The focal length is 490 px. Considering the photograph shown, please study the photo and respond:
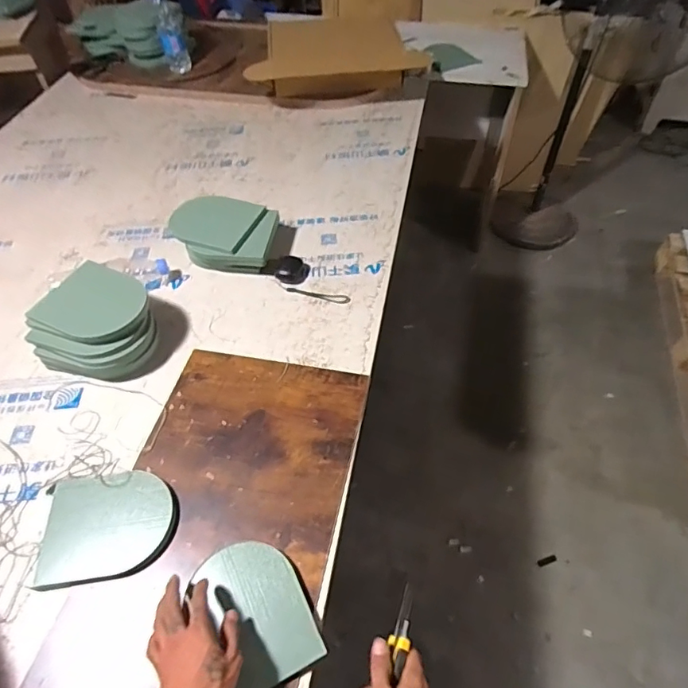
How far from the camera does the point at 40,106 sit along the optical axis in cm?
142.9

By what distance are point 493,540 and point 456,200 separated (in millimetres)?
1663

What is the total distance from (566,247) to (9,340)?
7.179 feet

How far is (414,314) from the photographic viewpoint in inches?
69.94

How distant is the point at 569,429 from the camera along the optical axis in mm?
1651

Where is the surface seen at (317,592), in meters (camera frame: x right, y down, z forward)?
(-0.034, 0.324, 0.634)

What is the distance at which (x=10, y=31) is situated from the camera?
1.52 m

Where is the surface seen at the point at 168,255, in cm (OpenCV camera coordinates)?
(-36.4, -18.3, 103.5)

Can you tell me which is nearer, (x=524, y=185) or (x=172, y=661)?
(x=172, y=661)

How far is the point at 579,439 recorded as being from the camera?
1.63 metres

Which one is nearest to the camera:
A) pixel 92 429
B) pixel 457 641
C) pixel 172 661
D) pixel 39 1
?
pixel 172 661

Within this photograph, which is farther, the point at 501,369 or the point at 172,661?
the point at 501,369

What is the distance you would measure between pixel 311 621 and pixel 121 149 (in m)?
1.21

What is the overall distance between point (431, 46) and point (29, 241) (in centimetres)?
138.5

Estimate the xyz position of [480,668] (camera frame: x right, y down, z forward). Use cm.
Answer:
(35.9, 85.7, 127.0)

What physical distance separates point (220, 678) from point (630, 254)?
2.33 metres

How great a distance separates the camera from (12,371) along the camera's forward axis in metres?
0.87

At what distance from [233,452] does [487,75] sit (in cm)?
153.1

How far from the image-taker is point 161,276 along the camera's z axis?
100.0 cm

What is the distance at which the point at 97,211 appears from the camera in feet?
3.77

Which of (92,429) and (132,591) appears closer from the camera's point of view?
(132,591)

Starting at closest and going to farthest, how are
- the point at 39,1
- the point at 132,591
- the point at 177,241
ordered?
1. the point at 132,591
2. the point at 177,241
3. the point at 39,1

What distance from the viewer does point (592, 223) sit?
7.275 ft
